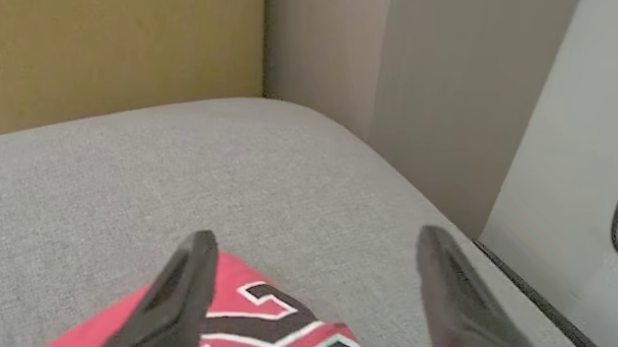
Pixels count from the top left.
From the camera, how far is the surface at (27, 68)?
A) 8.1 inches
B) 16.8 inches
B)

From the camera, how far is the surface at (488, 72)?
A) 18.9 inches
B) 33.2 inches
A)

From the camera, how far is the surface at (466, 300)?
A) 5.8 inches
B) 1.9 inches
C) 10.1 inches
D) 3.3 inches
D)

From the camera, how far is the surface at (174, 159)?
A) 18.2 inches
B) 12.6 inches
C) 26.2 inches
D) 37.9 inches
B)

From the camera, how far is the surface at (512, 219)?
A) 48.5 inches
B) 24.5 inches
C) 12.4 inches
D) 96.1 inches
B)

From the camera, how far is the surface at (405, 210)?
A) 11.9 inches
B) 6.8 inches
A)

